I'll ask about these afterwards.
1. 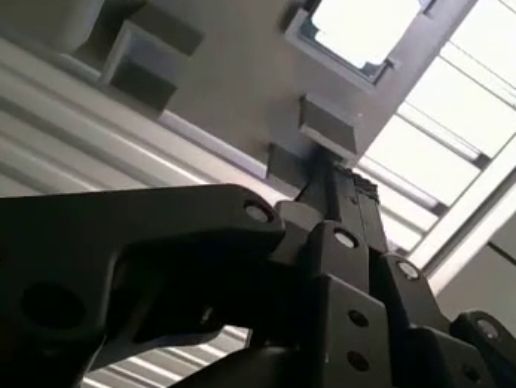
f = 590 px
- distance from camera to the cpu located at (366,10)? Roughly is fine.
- 28 centimetres.
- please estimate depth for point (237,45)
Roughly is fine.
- 31 centimetres.
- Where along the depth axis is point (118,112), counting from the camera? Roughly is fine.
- 34 centimetres.
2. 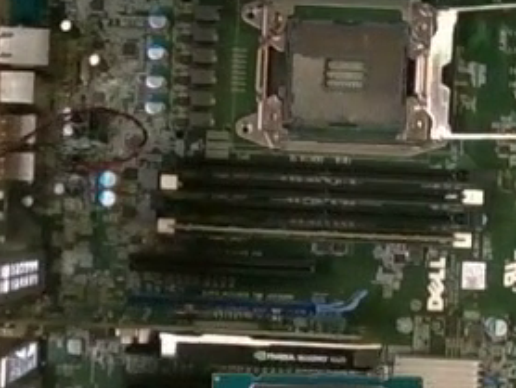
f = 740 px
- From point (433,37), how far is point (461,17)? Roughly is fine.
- 2 centimetres.
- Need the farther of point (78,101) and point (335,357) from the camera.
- Point (78,101).
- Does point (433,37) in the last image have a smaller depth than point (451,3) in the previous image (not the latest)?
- No.
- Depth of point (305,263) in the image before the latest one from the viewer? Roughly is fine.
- 11 centimetres.
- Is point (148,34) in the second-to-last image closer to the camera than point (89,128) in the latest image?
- Yes.
